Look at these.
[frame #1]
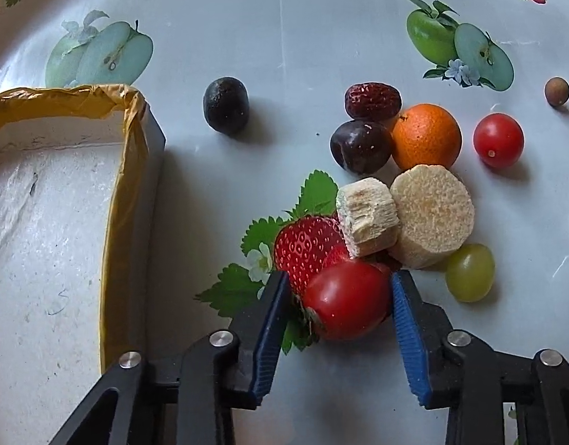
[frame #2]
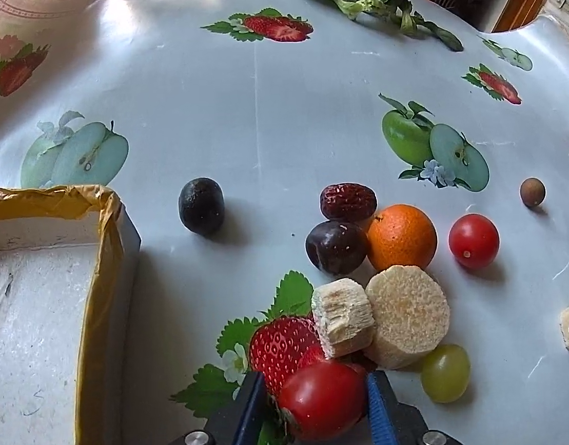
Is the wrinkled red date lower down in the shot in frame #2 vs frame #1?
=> yes
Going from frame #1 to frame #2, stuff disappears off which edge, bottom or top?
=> bottom
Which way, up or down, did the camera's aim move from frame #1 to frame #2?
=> up
